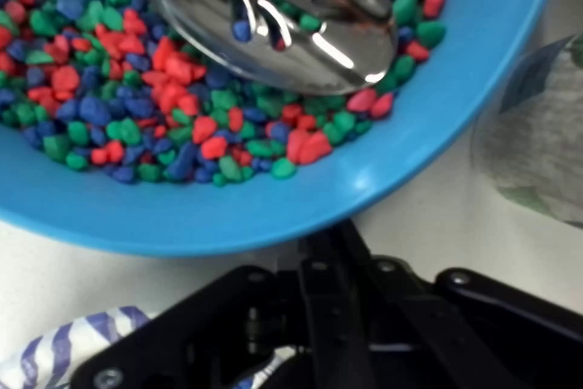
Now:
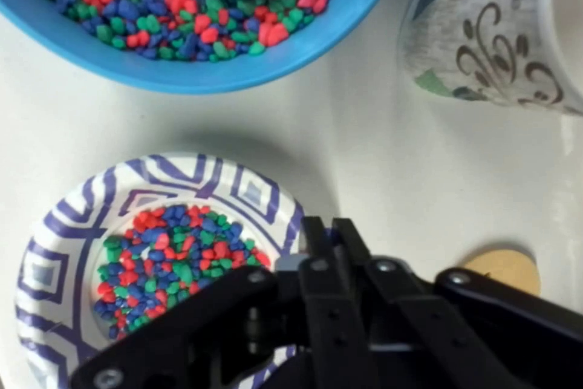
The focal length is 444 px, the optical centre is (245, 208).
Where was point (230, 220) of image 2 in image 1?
hidden
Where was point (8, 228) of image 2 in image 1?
out of view
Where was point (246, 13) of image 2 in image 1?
[269, 113]
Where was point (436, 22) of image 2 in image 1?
[548, 128]
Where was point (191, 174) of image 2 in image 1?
hidden
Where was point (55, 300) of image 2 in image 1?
out of view
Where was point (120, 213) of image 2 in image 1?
hidden
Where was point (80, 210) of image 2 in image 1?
[17, 388]
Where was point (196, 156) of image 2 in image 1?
hidden
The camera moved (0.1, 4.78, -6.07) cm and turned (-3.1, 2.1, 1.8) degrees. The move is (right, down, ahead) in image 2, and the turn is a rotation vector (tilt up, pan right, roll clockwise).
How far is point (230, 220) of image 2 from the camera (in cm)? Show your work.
In image 1: hidden, so can't triangulate
Depth by eye ≈ 24.0 cm
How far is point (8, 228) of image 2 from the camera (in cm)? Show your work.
In image 1: out of view, so can't triangulate
Depth by eye ≈ 22.5 cm
